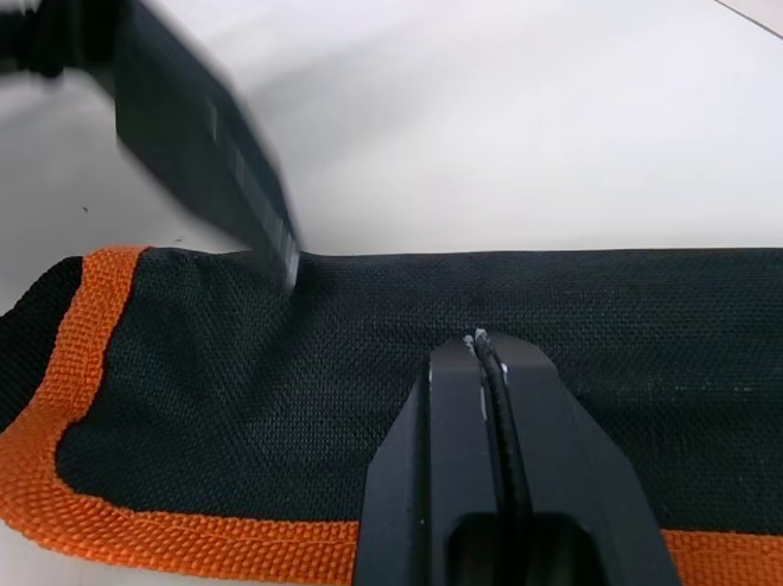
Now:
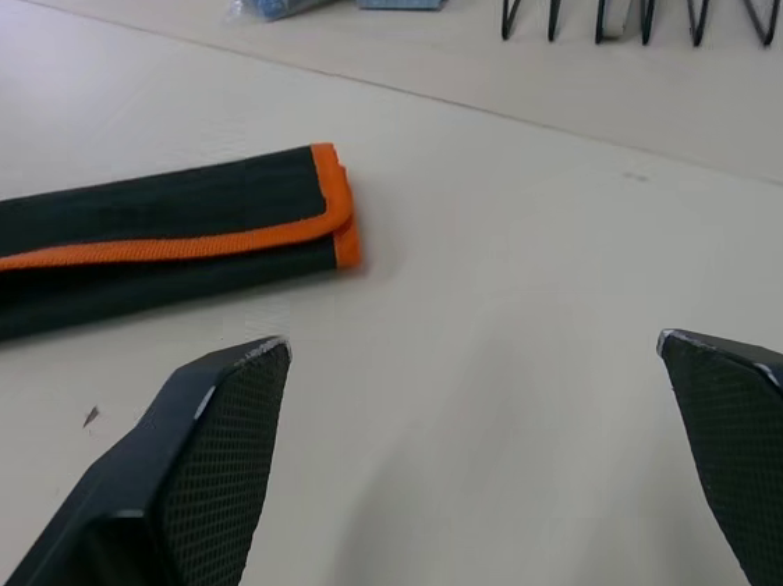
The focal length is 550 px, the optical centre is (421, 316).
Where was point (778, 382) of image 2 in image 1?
on the gripper
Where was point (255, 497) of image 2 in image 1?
on the gripper
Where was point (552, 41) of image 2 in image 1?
out of view
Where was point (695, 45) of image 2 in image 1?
out of view
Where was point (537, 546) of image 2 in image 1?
out of view
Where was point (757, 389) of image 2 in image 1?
on the gripper
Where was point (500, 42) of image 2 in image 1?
out of view
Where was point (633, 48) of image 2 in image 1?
out of view
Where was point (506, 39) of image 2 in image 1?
out of view
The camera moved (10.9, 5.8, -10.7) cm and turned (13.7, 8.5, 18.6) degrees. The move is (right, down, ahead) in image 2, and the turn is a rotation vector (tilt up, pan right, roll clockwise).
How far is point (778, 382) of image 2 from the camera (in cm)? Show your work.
Match in image 1: it moves with the camera, so can't triangulate
Depth by eye ~ 7.0 cm
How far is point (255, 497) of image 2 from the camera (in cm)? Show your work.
Match in image 1: it moves with the camera, so can't triangulate
Depth by eye ~ 8.4 cm
